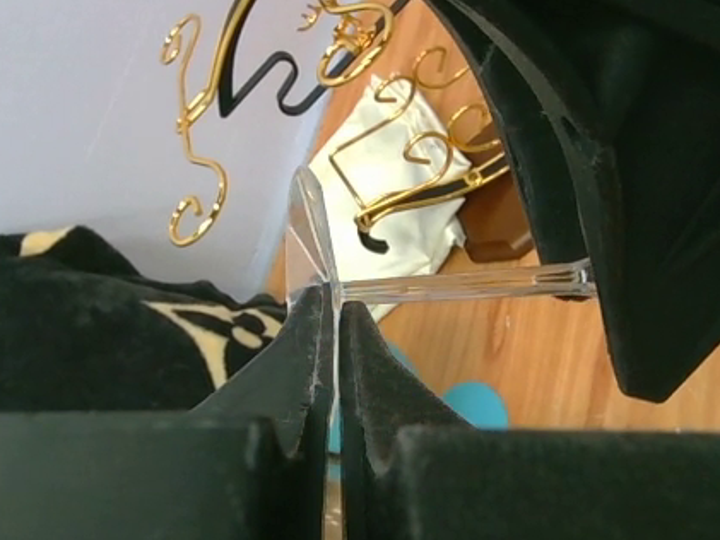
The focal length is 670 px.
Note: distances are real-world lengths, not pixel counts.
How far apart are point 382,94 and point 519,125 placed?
0.561 meters

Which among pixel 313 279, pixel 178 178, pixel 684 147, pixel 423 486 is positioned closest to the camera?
pixel 423 486

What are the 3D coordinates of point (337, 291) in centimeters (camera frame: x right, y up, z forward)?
(-0.5, -0.4, 14.5)

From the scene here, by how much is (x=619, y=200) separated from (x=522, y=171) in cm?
4.9

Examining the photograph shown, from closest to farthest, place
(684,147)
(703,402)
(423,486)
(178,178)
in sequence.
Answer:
(423,486), (684,147), (703,402), (178,178)

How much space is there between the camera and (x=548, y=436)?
0.115 ft

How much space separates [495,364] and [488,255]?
9.1 centimetres

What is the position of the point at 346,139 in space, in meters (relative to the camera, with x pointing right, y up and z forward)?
(-0.015, 0.145, 0.731)

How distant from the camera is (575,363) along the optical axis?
475 millimetres

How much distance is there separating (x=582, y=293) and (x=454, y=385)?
0.378m

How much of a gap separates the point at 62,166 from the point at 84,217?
58 millimetres

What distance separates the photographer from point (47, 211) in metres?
0.668

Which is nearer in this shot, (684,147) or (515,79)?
(684,147)

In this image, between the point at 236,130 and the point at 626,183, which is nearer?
the point at 626,183

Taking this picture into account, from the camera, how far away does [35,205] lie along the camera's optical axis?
0.661m

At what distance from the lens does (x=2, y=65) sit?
0.633m

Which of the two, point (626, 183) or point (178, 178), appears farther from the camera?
point (178, 178)

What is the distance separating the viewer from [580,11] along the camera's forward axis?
101 mm

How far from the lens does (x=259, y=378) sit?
0.309ft

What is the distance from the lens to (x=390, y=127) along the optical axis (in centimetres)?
68.4

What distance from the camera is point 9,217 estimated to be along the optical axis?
0.646m

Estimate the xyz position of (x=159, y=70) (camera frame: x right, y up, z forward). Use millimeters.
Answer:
(-228, 227, 739)

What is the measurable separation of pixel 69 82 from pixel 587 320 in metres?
0.554
